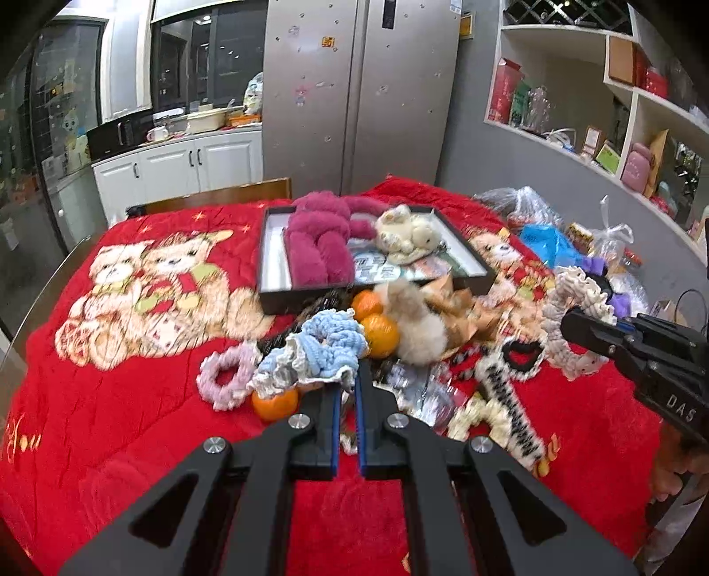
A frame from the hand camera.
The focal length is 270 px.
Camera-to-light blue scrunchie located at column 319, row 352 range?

The depth of the light blue scrunchie located at column 319, row 352 is 10.2 cm.

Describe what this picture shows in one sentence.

Gripper jaws reach over a table with a red bear-patterned cover, where scrunchies, oranges and soft toys lie around a dark-rimmed tray, with kitchen cabinets and shelves behind.

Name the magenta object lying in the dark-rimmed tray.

A plush toy

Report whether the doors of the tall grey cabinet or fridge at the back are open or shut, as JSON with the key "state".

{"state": "shut"}

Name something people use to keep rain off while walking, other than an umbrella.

A raincoat

